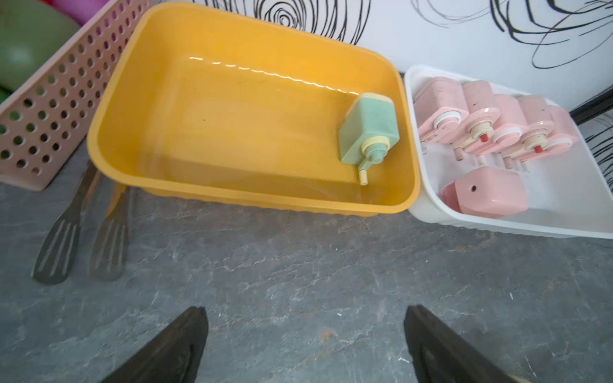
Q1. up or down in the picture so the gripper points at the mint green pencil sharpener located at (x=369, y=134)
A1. up

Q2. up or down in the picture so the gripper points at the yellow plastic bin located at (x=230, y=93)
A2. up

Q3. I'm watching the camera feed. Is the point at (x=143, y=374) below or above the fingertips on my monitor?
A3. Below

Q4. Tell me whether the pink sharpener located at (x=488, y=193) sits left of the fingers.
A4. No

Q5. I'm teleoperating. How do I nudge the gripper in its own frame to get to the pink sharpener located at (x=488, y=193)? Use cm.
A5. right 23.8; down 3.6; forward 18.3

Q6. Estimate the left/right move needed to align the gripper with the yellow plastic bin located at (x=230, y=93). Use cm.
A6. left 11.2

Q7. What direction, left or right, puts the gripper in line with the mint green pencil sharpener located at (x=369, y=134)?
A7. right

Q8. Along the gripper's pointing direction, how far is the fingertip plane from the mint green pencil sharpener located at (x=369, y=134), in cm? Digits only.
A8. 20.4

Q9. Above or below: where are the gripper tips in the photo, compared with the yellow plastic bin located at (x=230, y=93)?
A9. Below

